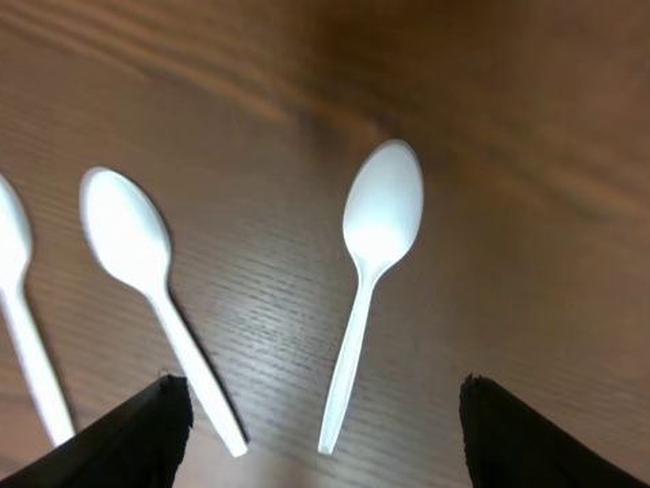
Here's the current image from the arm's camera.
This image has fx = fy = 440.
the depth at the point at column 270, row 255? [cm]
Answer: 22.7 centimeters
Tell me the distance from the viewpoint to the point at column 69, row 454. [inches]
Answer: 2.4 inches
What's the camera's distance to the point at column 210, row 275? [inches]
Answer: 9.1 inches
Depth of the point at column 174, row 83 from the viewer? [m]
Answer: 0.213 meters
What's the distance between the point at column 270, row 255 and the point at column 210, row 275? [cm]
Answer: 3.4 centimeters
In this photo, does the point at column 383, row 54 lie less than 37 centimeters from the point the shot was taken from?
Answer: yes
